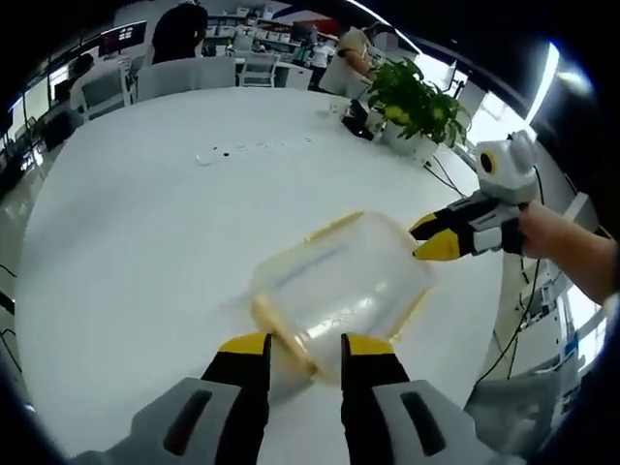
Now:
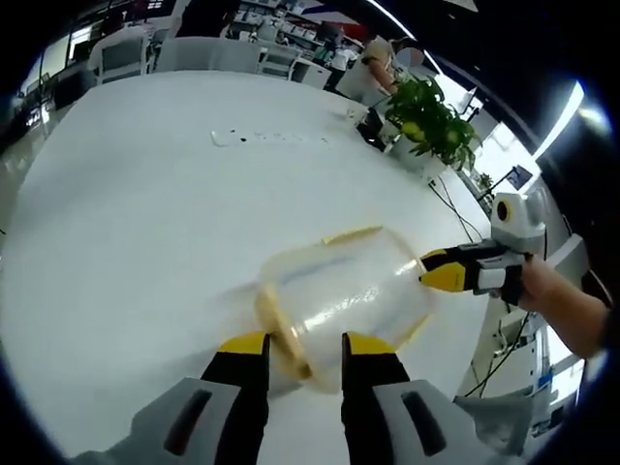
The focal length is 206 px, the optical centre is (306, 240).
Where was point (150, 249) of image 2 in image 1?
[150, 272]
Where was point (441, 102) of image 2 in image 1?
[421, 80]
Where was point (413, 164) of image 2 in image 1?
[404, 148]
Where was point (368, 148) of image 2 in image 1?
[356, 140]
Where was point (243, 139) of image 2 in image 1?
[226, 154]
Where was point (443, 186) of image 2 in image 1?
[439, 166]
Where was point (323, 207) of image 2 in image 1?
[311, 207]
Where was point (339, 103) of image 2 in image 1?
[322, 100]
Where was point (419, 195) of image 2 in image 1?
[415, 178]
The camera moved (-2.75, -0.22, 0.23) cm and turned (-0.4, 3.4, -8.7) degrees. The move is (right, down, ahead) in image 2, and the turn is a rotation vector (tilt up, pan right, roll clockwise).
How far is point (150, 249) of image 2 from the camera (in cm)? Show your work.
Same point in image 1: (150, 272)
Lens distortion: too large to triangulate
Depth by eye ≈ 16.4 cm
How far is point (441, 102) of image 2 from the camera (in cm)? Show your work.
Same point in image 1: (421, 80)
Lens distortion: too large to triangulate
Depth by eye ≈ 43.3 cm
